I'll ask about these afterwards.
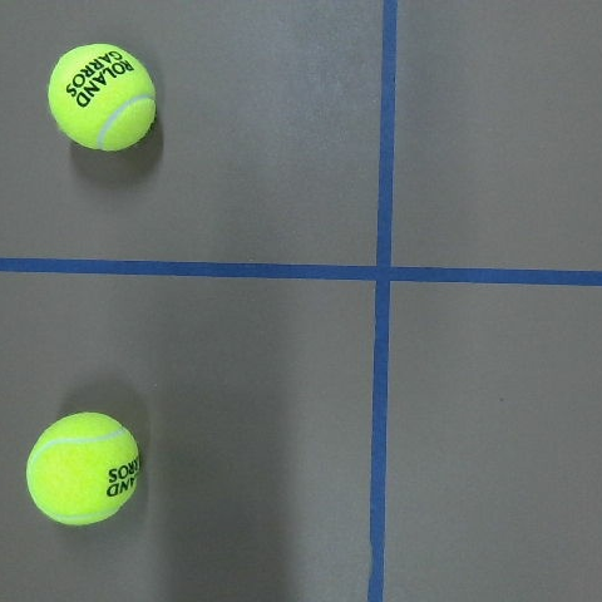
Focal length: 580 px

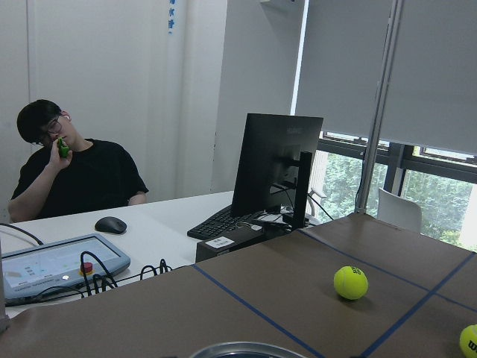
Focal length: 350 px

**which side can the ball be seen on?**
Right

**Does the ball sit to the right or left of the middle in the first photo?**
Left

